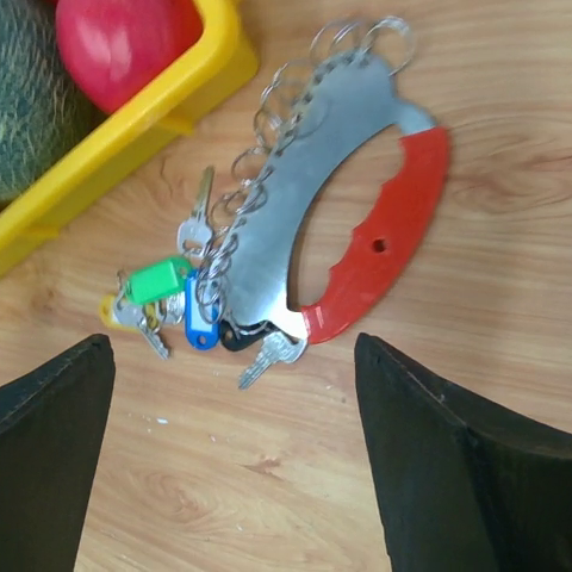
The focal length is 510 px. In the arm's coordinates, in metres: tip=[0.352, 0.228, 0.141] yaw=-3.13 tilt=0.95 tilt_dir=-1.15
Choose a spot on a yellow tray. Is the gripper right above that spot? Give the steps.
Yellow tray: at (209, 66)
Where the gripper would land: (343, 311)
Offset right in the image ≈ -0.042 m
Offset up in the image ≈ 0.110 m
Image right, in the arm's axes = (cos(yaw), sin(yaw)) = (cos(-3.13), sin(-3.13)) = (-1.000, -0.012)
Image up, in the arm's axes = (-sin(yaw), cos(yaw)) = (0.012, -1.000)
Move = offset right * image right + offset up * image up = -0.042 * (-1.000, -0.012) + 0.110 * (0.012, -1.000) = (0.043, -0.109) m
Target = tip + move = (0.352, 0.228) + (0.043, -0.109) = (0.395, 0.119) m
Distance to move = sqrt(0.043^2 + (-0.109)^2) = 0.117 m
Lined up (within 0.02 m)? 0.117 >= 0.02, so no
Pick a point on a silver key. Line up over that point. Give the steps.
Silver key: at (283, 350)
Where the gripper would land: (343, 311)
Offset right in the image ≈ -0.036 m
Offset up in the image ≈ -0.023 m
Image right, in the arm's axes = (cos(yaw), sin(yaw)) = (cos(-3.13), sin(-3.13)) = (-1.000, -0.012)
Image up, in the arm's axes = (-sin(yaw), cos(yaw)) = (0.012, -1.000)
Move = offset right * image right + offset up * image up = -0.036 * (-1.000, -0.012) + (-0.023) * (0.012, -1.000) = (0.036, 0.023) m
Target = tip + move = (0.352, 0.228) + (0.036, 0.023) = (0.388, 0.251) m
Distance to move = sqrt(0.036^2 + 0.023^2) = 0.043 m
Already lined up (within 0.02 m)? 0.043 >= 0.02, so no
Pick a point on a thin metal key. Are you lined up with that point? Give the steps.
Thin metal key: at (129, 312)
Where the gripper would land: (343, 311)
Offset right in the image ≈ -0.142 m
Offset up in the image ≈ -0.005 m
Image right, in the arm's axes = (cos(yaw), sin(yaw)) = (cos(-3.13), sin(-3.13)) = (-1.000, -0.012)
Image up, in the arm's axes = (-sin(yaw), cos(yaw)) = (0.012, -1.000)
Move = offset right * image right + offset up * image up = -0.142 * (-1.000, -0.012) + (-0.005) * (0.012, -1.000) = (0.142, 0.007) m
Target = tip + move = (0.352, 0.228) + (0.142, 0.007) = (0.494, 0.235) m
Distance to move = sqrt(0.142^2 + 0.007^2) = 0.142 m
Lined up (within 0.02 m)? 0.142 >= 0.02, so no
